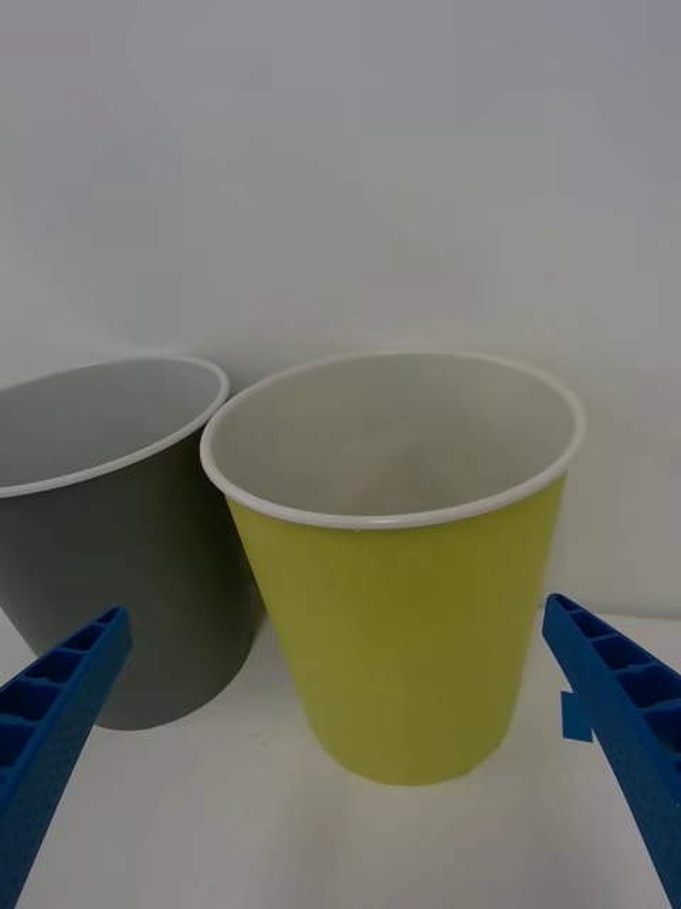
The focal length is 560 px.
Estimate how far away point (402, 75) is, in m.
0.323
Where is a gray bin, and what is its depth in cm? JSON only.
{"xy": [92, 490], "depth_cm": 30.0}
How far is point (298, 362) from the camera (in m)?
0.433
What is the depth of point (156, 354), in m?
0.458
